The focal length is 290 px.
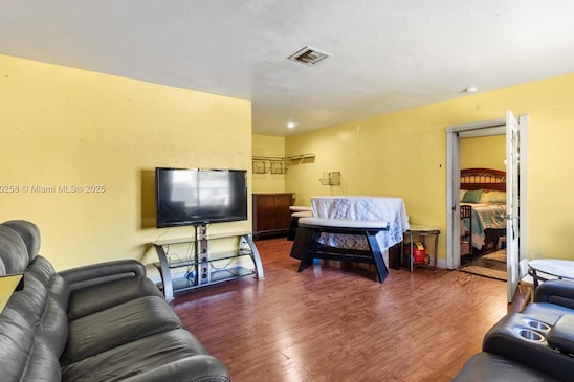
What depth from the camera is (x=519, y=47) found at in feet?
7.91

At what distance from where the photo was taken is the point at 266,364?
1969 millimetres

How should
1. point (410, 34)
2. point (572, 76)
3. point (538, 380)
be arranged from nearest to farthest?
point (538, 380), point (410, 34), point (572, 76)

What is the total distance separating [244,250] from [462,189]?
5.45 m

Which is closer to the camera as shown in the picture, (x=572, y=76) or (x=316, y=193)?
(x=572, y=76)

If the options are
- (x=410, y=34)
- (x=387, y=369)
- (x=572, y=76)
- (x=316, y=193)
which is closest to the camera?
(x=387, y=369)

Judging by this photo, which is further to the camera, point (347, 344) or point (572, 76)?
point (572, 76)

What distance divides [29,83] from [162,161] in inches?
53.6

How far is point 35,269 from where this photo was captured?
1890 millimetres

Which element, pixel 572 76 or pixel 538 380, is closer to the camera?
pixel 538 380

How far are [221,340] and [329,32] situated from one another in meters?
2.59

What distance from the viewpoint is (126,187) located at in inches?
134

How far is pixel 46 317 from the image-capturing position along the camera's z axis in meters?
1.59

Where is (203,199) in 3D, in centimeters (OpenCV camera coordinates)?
(-98, 10, 352)

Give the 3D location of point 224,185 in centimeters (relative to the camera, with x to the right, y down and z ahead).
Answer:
(-77, -7, 367)

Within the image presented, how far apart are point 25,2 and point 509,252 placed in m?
4.51

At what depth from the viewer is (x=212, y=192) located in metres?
3.58

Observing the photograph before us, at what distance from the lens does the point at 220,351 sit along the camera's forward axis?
217 cm

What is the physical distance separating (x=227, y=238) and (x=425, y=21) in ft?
10.7

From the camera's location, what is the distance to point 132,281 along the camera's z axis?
94.4 inches

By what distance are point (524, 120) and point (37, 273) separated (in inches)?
187

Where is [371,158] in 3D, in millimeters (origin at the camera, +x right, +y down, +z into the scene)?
(1555, -592, 5152)

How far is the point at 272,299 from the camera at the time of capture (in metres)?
3.11
